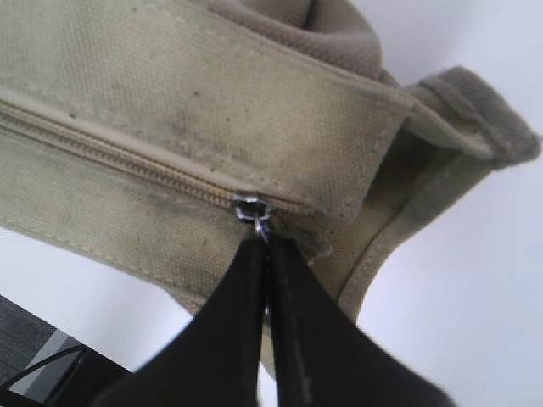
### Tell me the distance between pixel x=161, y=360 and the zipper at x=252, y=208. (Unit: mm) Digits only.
55

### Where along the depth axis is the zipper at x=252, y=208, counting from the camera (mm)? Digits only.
116

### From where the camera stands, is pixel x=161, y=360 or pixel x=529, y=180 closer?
pixel x=161, y=360

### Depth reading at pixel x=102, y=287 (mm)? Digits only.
344

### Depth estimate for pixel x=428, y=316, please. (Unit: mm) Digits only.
296

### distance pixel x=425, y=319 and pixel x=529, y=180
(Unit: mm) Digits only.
117

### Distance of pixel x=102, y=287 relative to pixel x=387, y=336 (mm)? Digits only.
228

